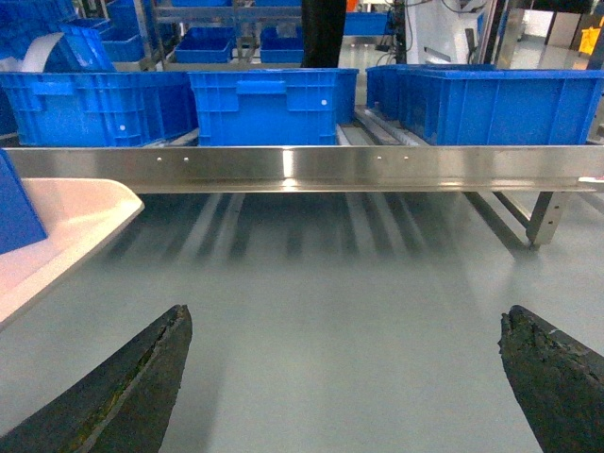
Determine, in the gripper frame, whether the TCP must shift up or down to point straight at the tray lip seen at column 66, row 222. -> Down
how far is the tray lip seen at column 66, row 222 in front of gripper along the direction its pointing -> Approx. 218 millimeters
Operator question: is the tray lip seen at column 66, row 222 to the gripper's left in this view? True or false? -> True
